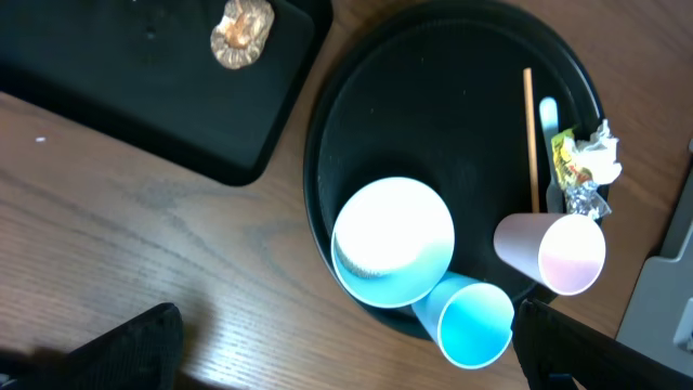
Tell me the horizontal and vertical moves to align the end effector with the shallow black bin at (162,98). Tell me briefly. Go 16.3 centimetres to the left and 1.4 centimetres up.
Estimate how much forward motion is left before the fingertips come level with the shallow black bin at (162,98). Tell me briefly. Around 24.1 centimetres forward.
